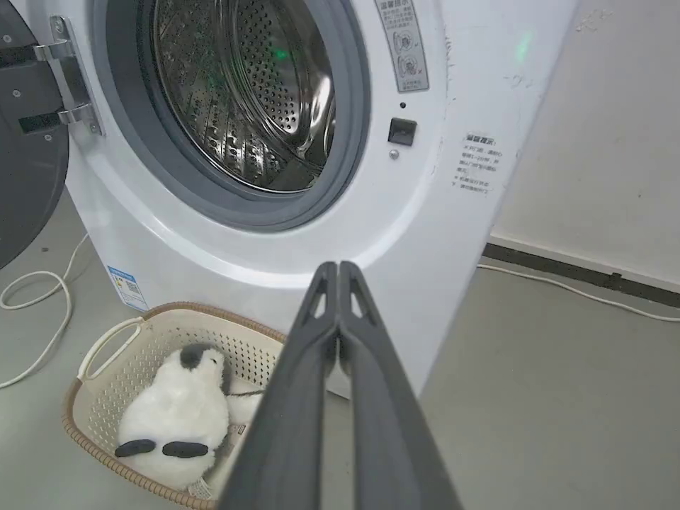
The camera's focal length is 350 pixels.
Between point (365, 85) and point (603, 319), the object deeper in the scene is point (603, 319).
The camera sees point (551, 388) at a depth of 63 cm.
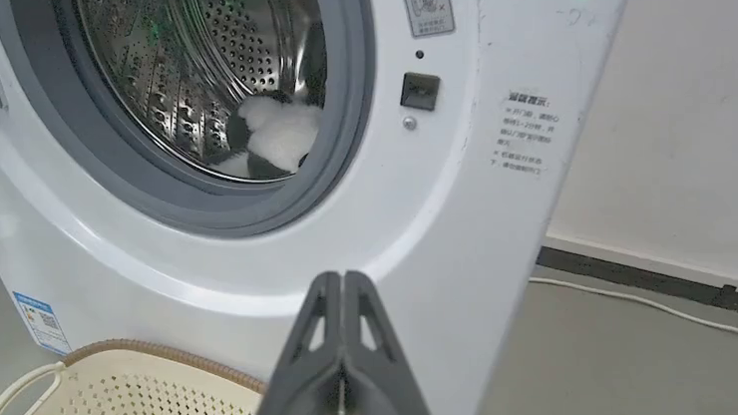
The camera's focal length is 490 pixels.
Between point (422, 190) and point (559, 106), the object deeper in the scene is point (422, 190).
The camera sees point (327, 187) at a depth of 39 cm.
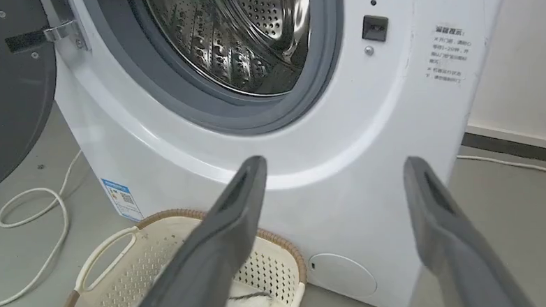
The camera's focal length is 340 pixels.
Between point (325, 160) and point (109, 273), the object deeper in the scene is point (109, 273).
The camera sees point (182, 186) at a depth of 56 cm.
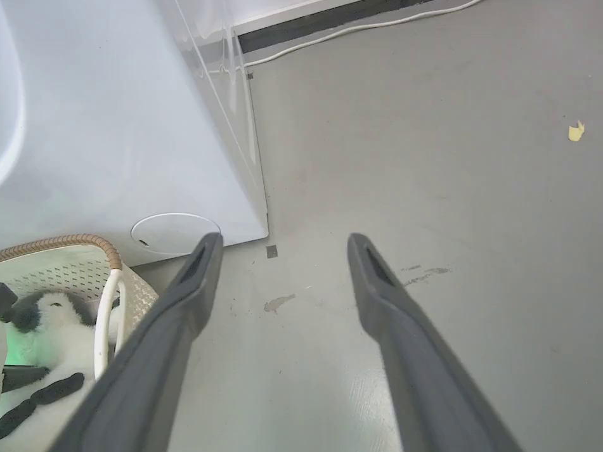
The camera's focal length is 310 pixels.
Between point (281, 81) and point (590, 147), the object deeper in the scene is point (281, 81).
The camera sees point (271, 21) at a depth of 71 cm.
